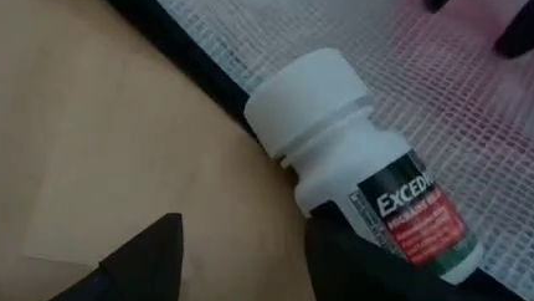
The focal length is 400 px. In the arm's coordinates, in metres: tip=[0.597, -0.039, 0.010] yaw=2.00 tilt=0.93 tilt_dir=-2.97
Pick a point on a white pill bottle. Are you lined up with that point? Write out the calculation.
White pill bottle: at (364, 188)
Where the gripper would land if lowered straight down: (247, 231)
Gap right in the picture: about 0.020 m
Gap up in the picture: about 0.004 m
Picture right, in the arm's axes = (cos(yaw), sin(yaw)) = (cos(2.00), sin(2.00)) = (-0.416, 0.909)
Picture up, in the arm's axes = (-sin(yaw), cos(yaw)) = (-0.909, -0.416)
Move = gap right * picture right + gap up * picture up = 0.020 * (-0.416, 0.909) + 0.004 * (-0.909, -0.416) = (-0.012, 0.017) m
Target = tip + move = (0.597, -0.039) + (-0.012, 0.017) = (0.585, -0.022) m
Length of the move = sqrt((-0.012)^2 + 0.017^2) = 0.021 m
Lined up (within 0.02 m)? 0.021 >= 0.02, so no
